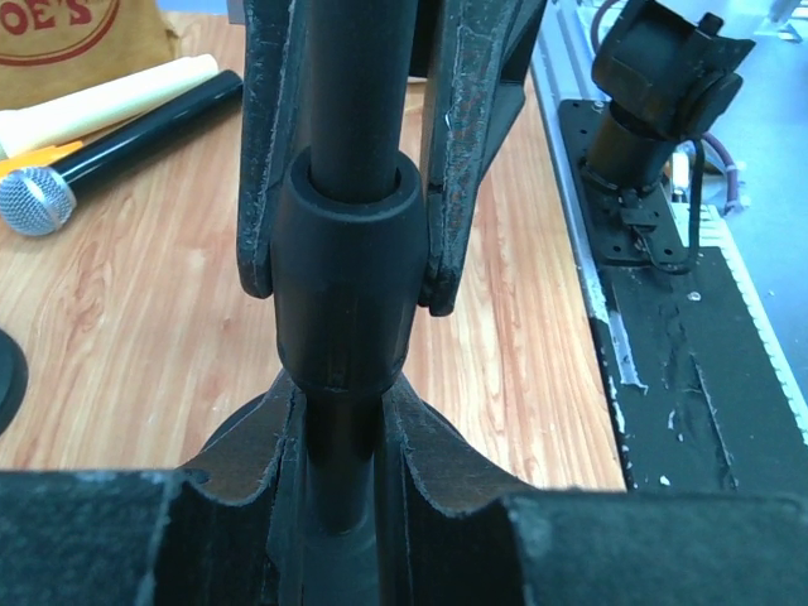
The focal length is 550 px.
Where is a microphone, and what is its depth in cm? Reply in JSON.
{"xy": [37, 196], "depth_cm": 39.1}
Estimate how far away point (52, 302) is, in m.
0.39
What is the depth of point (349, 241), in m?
0.08
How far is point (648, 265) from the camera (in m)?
0.42
